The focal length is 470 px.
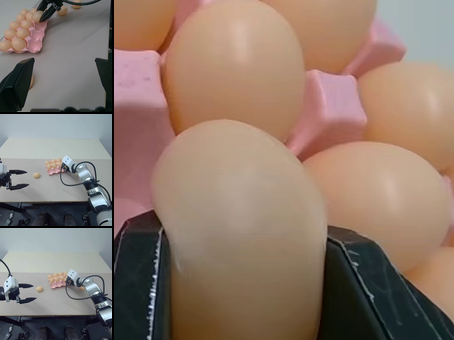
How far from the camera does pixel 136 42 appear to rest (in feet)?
0.40

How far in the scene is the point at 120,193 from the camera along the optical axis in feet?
0.40

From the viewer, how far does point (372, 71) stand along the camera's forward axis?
0.17 metres

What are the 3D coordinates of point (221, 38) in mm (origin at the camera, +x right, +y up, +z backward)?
(-16, 33, -120)

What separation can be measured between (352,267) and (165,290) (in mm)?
30

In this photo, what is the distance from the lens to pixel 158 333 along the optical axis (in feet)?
0.19

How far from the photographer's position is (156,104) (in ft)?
0.38

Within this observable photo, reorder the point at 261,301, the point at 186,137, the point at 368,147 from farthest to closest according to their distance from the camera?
1. the point at 368,147
2. the point at 186,137
3. the point at 261,301

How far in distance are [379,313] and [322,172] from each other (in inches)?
2.61

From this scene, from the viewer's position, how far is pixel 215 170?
8.8cm

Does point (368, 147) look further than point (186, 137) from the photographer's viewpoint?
Yes

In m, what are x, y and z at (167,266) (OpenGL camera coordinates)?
(-0.019, -0.016, -0.074)

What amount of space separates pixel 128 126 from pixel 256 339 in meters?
0.06

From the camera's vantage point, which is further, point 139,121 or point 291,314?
point 139,121

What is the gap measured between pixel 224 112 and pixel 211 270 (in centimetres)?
5.2

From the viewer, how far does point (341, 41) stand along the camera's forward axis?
15.8 centimetres

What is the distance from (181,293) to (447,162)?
11.3 cm

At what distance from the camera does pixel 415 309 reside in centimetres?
7.1

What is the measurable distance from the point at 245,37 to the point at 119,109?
0.119 ft

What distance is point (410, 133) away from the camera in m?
0.15

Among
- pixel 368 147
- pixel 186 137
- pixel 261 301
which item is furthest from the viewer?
pixel 368 147

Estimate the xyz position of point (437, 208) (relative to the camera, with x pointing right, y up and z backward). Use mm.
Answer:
(41, -11, -136)

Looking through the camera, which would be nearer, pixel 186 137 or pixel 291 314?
pixel 291 314
